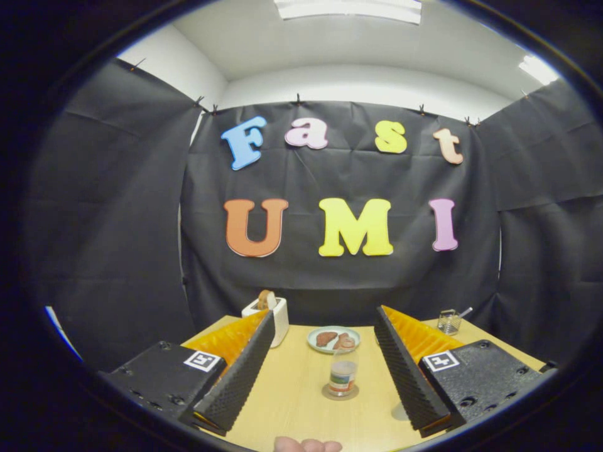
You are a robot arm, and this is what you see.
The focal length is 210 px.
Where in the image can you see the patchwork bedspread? no patchwork bedspread visible
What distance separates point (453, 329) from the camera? approx. 56.7 cm
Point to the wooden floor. no wooden floor visible
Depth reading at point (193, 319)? approx. 94.8 cm
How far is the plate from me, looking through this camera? approx. 57.9 cm
